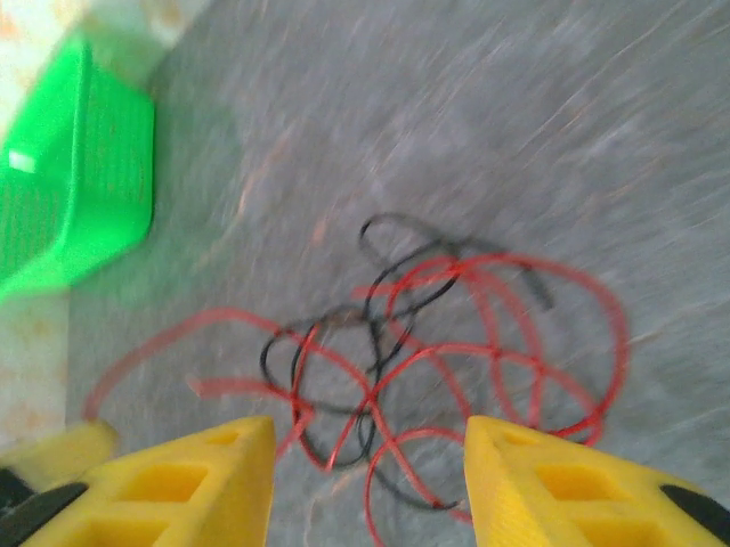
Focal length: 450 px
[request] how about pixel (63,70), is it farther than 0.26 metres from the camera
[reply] yes
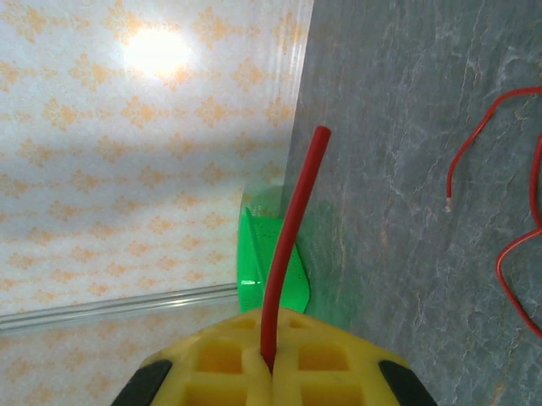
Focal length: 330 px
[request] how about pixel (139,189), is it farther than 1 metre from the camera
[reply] no
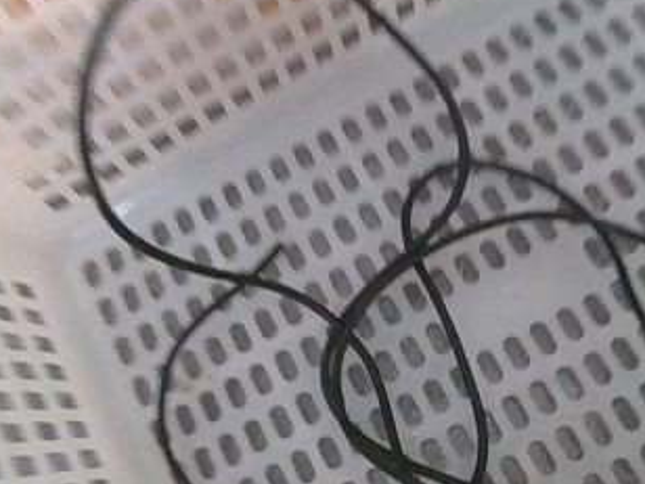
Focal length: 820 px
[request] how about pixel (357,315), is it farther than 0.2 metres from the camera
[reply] yes
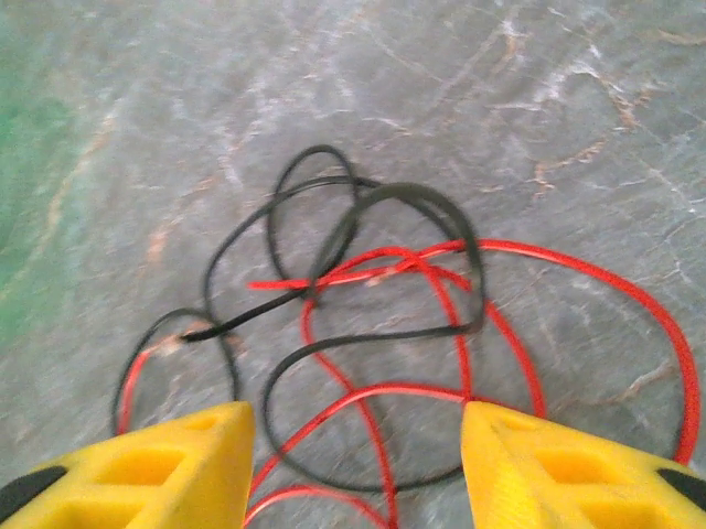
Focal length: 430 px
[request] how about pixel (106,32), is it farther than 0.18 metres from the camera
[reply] yes
